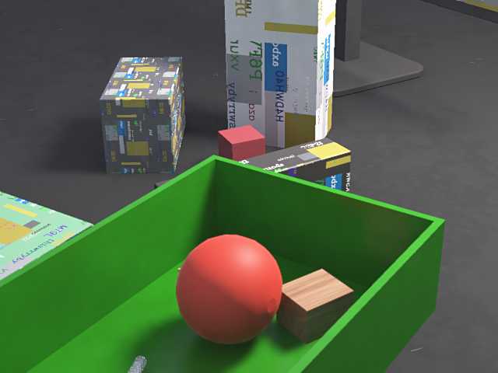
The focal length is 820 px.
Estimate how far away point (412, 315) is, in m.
0.556
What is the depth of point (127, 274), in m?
0.601
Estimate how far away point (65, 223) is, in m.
0.680
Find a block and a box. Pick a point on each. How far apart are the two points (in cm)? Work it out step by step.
Block: pixel (313, 305), depth ~ 55.2 cm
Box: pixel (143, 115), depth ~ 78.1 cm
Offset in the image plane ~ 20.7 cm
Depth offset = 78.1 - 55.2 = 22.9 cm
Straight-line distance = sqrt(offset in the image plane**2 + depth offset**2) = sqrt(20.7**2 + 22.9**2) = 30.9 cm
